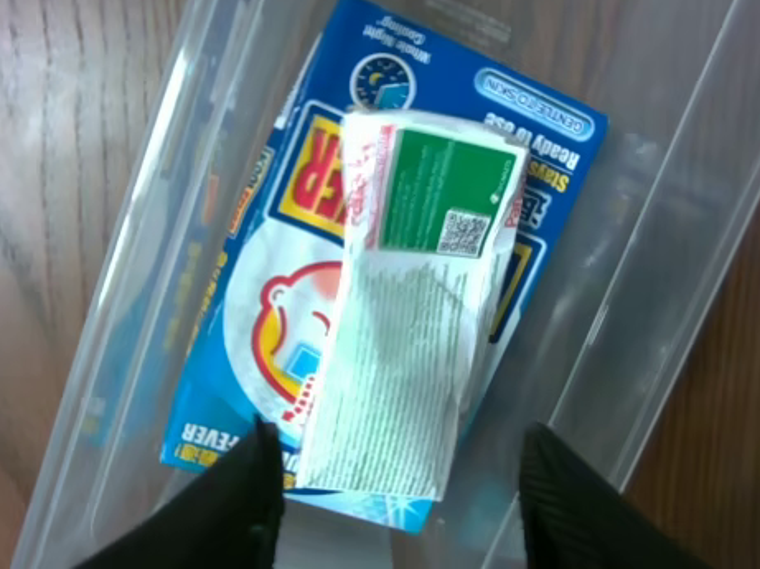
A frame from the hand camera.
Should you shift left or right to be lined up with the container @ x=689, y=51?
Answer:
Right.
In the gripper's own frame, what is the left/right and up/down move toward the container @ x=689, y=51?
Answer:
11.8 cm right / 6.2 cm up.
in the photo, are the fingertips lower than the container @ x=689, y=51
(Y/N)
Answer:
Y.
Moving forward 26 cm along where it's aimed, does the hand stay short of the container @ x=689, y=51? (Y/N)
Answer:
N.
